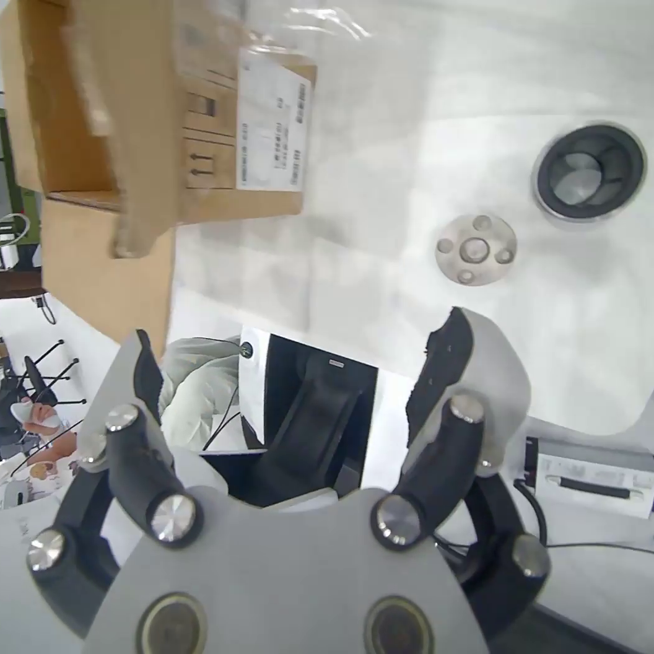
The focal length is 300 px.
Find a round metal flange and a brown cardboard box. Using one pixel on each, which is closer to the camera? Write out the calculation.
Round metal flange: pixel (474, 248), depth ≈ 22.3 cm
Brown cardboard box: pixel (158, 69), depth ≈ 15.9 cm
Depths: 15.9 < 22.3
Answer: brown cardboard box
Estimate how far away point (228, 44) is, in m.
0.197
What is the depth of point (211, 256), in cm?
45.7
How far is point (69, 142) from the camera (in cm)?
36.7
